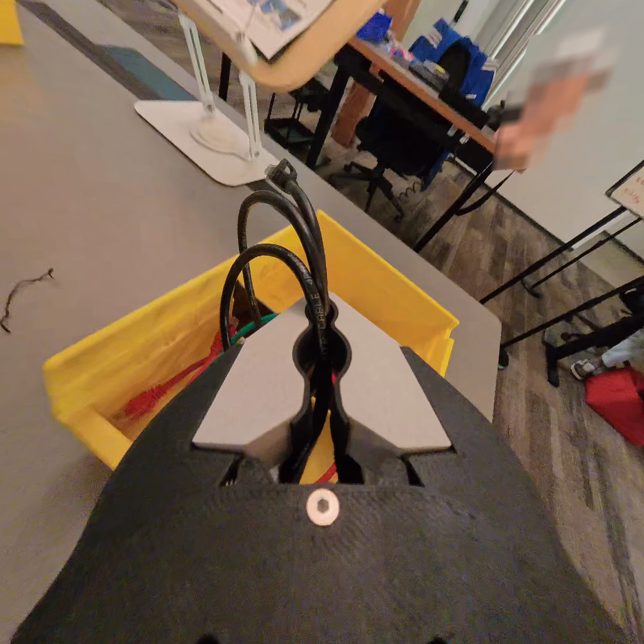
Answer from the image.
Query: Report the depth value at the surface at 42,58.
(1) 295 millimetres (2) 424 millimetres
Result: (2)
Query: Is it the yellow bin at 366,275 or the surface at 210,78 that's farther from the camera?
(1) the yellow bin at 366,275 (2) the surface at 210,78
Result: (2)
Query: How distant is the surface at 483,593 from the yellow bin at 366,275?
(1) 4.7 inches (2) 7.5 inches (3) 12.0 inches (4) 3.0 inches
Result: (3)
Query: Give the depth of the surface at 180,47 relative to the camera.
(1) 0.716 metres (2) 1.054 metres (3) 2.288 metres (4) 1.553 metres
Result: (3)
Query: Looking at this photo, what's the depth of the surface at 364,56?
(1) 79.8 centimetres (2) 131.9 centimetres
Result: (2)
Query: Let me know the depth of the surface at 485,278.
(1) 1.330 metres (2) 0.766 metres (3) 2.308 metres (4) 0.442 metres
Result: (3)
